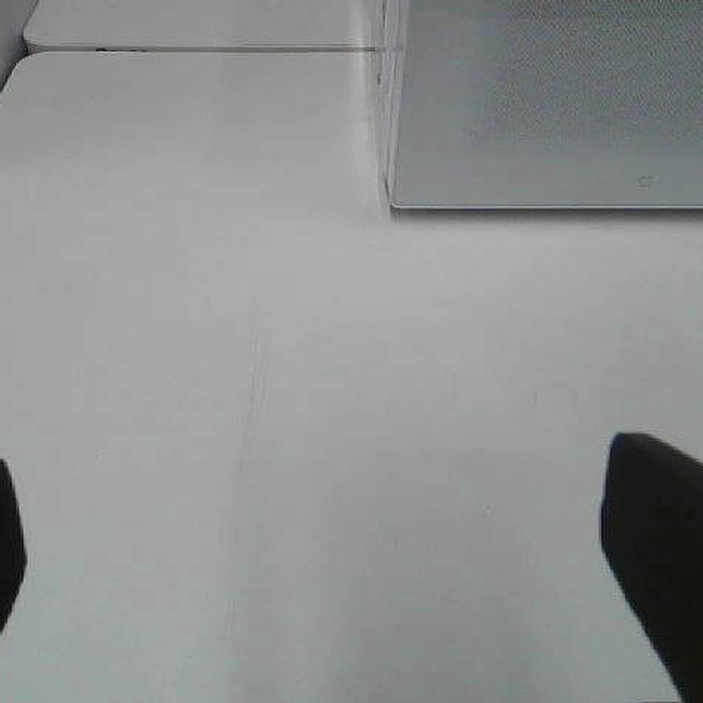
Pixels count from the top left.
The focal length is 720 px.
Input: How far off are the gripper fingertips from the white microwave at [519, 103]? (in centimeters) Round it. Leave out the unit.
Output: 42
